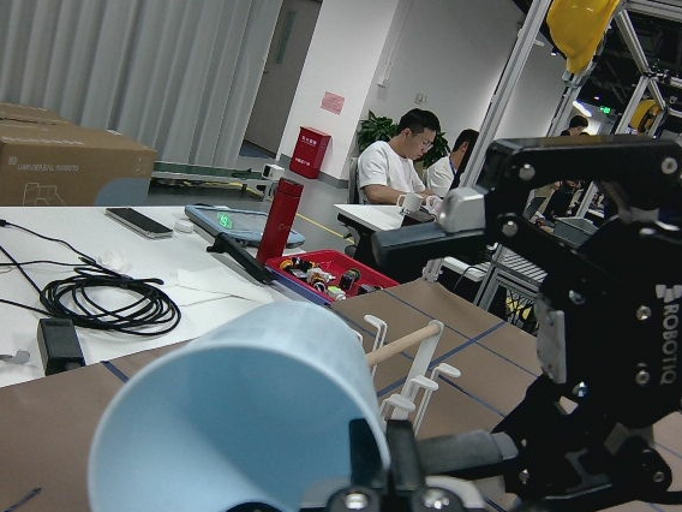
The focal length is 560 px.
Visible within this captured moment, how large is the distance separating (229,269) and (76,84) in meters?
2.887

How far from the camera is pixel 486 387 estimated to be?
0.992 metres

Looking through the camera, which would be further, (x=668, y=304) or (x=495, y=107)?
(x=495, y=107)

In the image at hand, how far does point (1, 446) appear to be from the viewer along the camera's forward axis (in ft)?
1.720

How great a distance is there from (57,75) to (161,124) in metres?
0.829

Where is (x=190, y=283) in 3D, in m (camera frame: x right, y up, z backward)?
(-0.314, -0.056, -1.163)

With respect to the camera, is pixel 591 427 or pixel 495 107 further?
pixel 495 107

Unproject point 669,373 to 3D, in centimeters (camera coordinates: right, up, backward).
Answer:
(12.0, -4.3, -20.1)

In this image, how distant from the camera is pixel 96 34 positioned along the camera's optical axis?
3.512 m

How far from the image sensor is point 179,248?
1.317m

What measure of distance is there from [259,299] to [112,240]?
0.357 metres

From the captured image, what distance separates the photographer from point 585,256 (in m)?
0.196

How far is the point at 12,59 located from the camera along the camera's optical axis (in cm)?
320.1

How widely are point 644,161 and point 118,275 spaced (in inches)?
40.11

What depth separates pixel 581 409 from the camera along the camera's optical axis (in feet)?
0.678

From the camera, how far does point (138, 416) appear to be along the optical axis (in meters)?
0.159

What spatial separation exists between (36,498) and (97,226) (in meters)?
0.894

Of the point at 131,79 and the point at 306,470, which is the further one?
the point at 131,79

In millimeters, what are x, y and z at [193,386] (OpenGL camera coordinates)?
(-47, -41, -178)

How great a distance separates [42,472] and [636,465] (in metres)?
0.504

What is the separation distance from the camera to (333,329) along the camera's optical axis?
0.186 metres

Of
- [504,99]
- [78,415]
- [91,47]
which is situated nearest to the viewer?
[78,415]

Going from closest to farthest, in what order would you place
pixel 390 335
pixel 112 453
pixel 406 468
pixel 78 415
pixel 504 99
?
pixel 406 468
pixel 112 453
pixel 78 415
pixel 390 335
pixel 504 99
